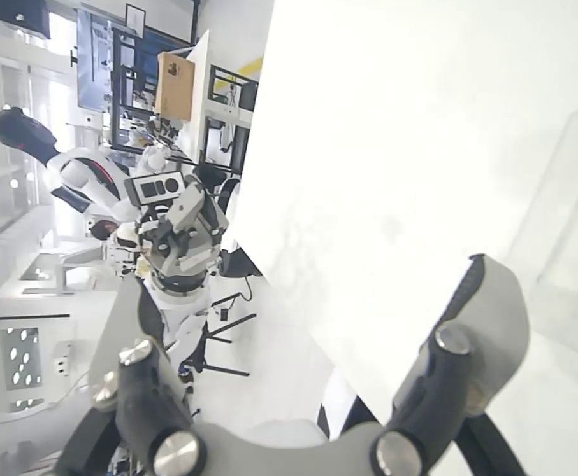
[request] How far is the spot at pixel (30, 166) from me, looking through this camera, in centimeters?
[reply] 499.0
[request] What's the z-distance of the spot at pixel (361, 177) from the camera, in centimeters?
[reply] 32.6
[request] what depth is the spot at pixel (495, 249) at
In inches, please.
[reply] 7.6
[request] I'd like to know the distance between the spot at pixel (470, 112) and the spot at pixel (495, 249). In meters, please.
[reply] 0.107
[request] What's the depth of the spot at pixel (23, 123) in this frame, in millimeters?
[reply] 1583
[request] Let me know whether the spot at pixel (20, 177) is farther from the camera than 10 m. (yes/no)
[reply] No
